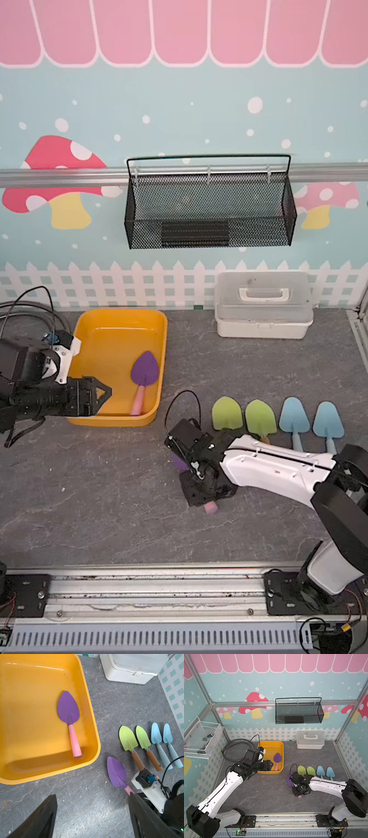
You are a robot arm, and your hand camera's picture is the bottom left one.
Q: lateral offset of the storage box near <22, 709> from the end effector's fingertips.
Left by 19.9 centimetres.

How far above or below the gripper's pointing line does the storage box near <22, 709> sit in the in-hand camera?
Up by 3.5 centimetres.

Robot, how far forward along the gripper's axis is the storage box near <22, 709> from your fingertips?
24.5 centimetres.

